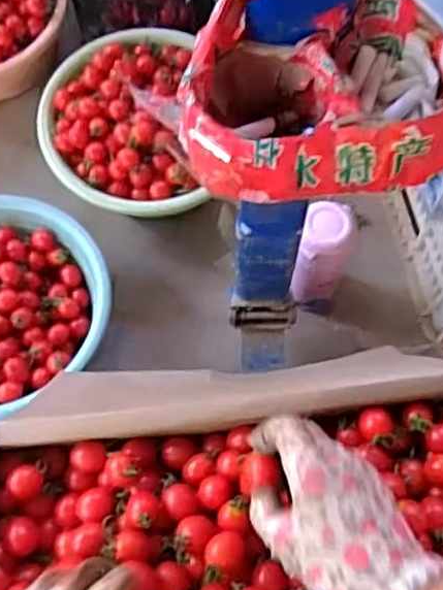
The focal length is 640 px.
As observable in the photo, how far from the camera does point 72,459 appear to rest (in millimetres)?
488

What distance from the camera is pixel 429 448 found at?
476 millimetres

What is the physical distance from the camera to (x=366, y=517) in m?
0.352

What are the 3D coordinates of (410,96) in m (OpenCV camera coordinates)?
(0.103, -0.108, 0.350)

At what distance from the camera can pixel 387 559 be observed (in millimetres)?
340

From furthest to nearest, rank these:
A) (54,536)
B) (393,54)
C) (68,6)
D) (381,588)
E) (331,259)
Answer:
1. (68,6)
2. (331,259)
3. (54,536)
4. (393,54)
5. (381,588)

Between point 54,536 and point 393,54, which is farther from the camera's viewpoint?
point 54,536

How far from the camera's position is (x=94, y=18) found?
2.956 ft

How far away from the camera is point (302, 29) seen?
0.339 m

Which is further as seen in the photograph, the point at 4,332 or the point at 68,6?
the point at 68,6

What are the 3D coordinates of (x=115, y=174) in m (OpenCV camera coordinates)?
(-0.125, -0.141, 0.764)

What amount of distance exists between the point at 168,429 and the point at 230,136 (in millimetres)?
255

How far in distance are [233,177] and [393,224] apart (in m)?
0.557

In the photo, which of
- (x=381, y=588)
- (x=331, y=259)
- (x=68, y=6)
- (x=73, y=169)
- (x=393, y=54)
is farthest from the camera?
(x=68, y=6)

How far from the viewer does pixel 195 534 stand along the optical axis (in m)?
0.443

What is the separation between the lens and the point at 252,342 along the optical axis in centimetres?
72.2

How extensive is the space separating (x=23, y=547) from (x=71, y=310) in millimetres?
332

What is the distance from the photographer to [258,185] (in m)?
0.328

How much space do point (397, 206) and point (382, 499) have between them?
53.6 centimetres

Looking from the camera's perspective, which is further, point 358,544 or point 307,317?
point 307,317

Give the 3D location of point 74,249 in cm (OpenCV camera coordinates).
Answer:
(-16.8, -5.2, 74.5)

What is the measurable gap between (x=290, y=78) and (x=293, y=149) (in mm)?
71

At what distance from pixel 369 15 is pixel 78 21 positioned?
0.634 m
